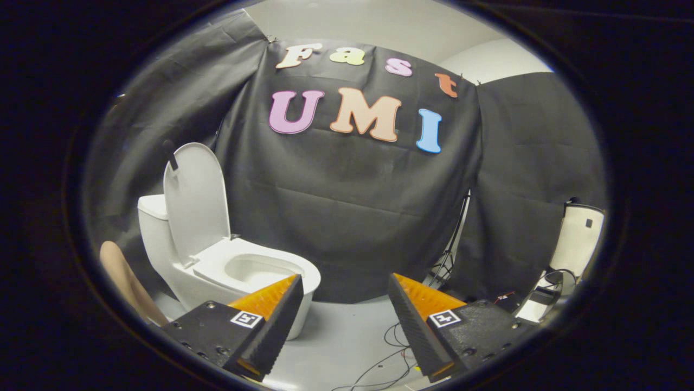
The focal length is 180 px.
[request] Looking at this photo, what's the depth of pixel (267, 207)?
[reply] 74.3 cm
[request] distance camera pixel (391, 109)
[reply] 76.1 cm
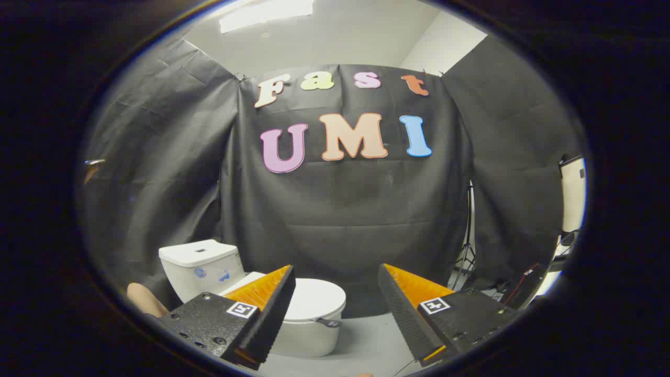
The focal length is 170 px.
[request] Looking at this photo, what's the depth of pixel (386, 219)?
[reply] 75.0 cm
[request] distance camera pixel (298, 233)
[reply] 72.8 cm
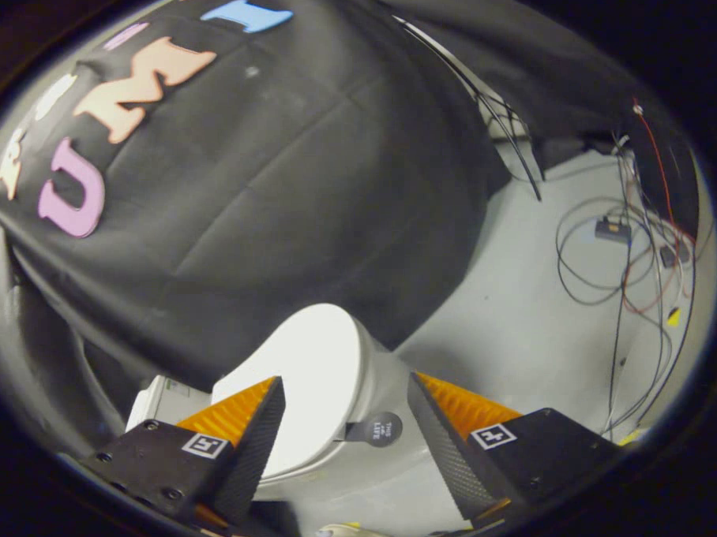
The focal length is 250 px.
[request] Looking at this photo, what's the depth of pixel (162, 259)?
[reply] 41.2 cm
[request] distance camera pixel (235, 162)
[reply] 39.3 cm
